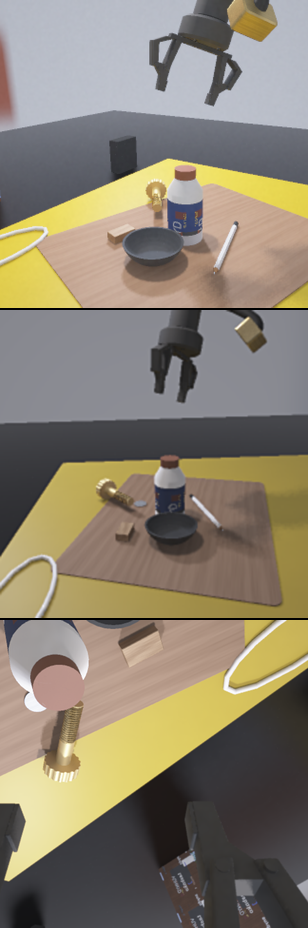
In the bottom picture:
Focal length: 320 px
the coin L/R of the gripper:
left
sideways alignment to the bottle (meters; positive means right):
-0.036
sideways move to the bolt (meters; count right as positive):
-0.059
